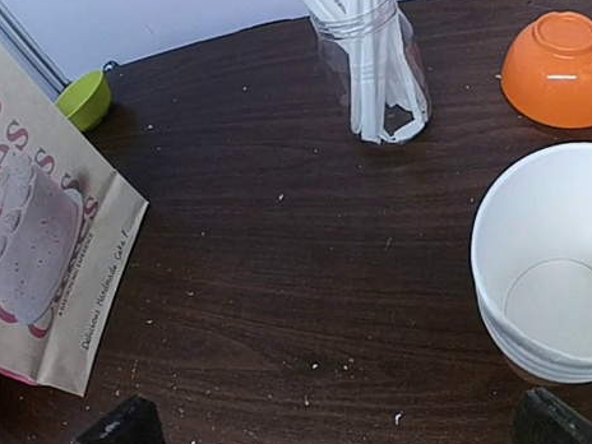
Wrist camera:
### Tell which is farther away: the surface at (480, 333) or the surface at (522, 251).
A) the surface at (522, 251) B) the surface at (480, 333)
B

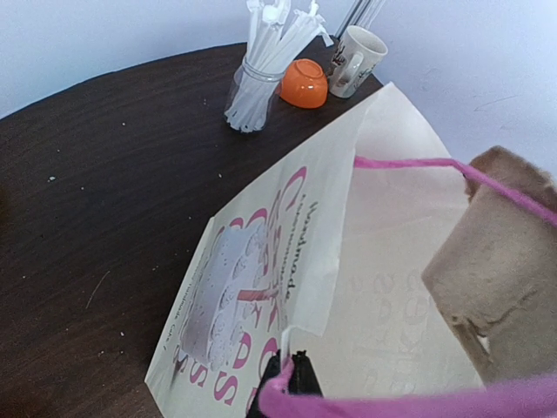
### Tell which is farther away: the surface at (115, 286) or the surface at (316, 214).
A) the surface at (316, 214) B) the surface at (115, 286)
B

